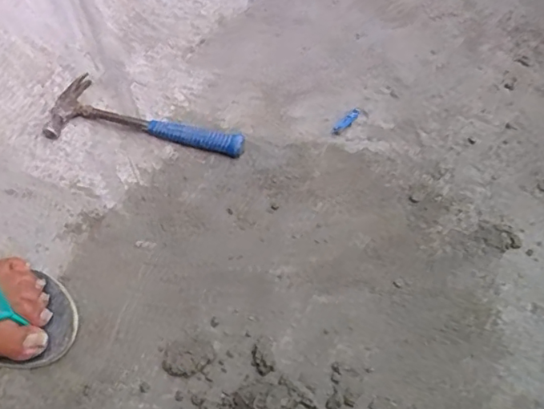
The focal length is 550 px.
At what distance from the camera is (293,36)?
0.83 m

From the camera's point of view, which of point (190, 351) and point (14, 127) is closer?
point (190, 351)

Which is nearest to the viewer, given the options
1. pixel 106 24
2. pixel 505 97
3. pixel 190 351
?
pixel 190 351

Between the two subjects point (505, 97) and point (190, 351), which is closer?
point (190, 351)

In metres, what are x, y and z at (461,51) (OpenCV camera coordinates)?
(0.280, -0.227, 0.839)

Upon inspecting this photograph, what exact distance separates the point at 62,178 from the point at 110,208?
3.28 inches

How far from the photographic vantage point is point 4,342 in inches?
21.39

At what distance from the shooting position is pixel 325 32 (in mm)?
843

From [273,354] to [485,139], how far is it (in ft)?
1.33

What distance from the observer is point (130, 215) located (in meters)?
0.67

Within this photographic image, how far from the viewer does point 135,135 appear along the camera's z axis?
2.410 feet

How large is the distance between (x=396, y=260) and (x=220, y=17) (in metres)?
0.48

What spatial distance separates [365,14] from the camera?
0.87 meters

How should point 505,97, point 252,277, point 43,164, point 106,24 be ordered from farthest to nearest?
point 106,24 → point 505,97 → point 43,164 → point 252,277

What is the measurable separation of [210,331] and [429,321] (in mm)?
235

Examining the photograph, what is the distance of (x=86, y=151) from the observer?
2.341ft

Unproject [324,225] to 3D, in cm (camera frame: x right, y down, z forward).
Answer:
(6.2, 2.5, 66.8)

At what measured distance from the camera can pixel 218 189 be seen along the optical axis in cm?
69.0

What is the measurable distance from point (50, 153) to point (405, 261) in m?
0.47

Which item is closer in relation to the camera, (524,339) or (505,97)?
(524,339)

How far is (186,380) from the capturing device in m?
0.57

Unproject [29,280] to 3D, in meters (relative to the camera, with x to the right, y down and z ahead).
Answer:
(-0.263, 0.082, 0.587)

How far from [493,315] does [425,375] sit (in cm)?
10.7
